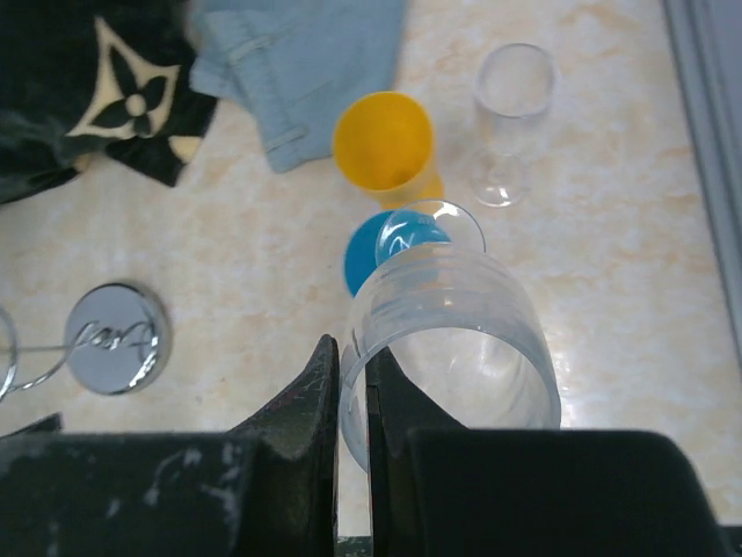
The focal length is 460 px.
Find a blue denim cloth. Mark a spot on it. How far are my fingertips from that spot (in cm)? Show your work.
Where the fingertips would meet: pixel (359, 344), depth ≈ 14.9 cm
Blue denim cloth: pixel (295, 60), depth ≈ 54.2 cm
Forward = object depth − fingertip depth = 54.2 − 14.9 = 39.3 cm
Right of the fingertips ≈ -8.7 cm
Down from the fingertips ≈ -28.5 cm
Straight-line distance = √(forward² + right² + down²) = √(39.3² + (-8.7)² + (-28.5)²) = 49.3 cm
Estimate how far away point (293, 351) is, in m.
0.538
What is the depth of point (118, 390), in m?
0.562
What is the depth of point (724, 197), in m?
0.457
